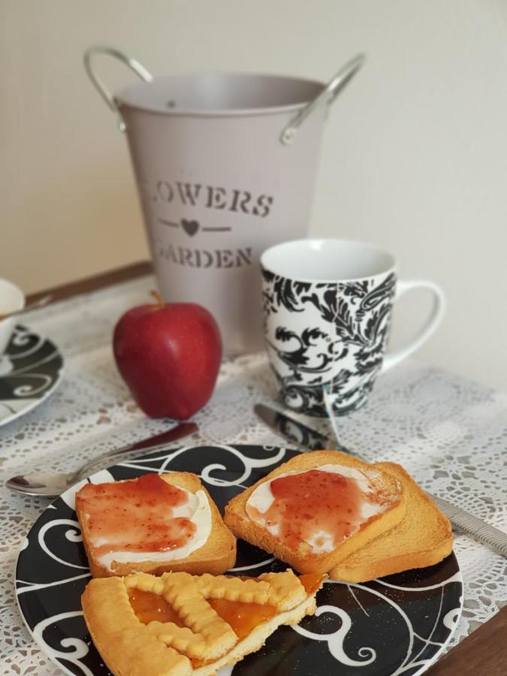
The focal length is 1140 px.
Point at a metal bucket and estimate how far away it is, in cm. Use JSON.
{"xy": [221, 177], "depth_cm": 75.5}
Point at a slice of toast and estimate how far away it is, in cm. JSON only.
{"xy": [336, 547], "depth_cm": 57.0}
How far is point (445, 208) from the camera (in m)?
0.911
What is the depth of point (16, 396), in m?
0.738
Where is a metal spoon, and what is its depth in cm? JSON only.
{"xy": [68, 479], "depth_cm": 65.9}
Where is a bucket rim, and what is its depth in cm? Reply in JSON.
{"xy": [215, 111], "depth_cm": 72.5}
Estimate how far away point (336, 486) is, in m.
0.604
